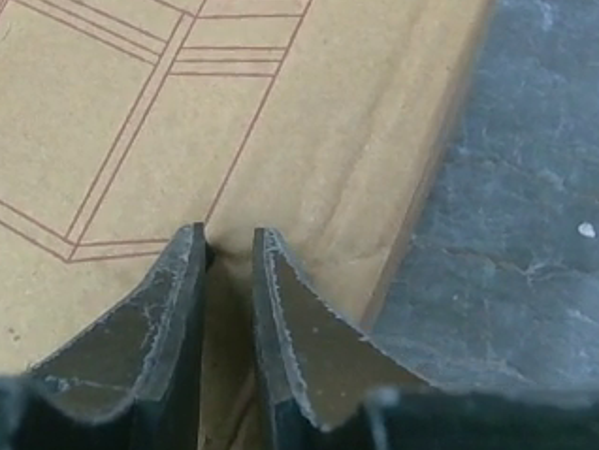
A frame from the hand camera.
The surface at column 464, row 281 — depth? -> ~0.34 m
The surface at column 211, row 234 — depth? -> ~0.15 m
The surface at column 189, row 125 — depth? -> ~0.15 m
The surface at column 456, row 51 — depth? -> ~0.15 m
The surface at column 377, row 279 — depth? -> ~0.15 m
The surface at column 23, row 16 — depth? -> ~0.16 m
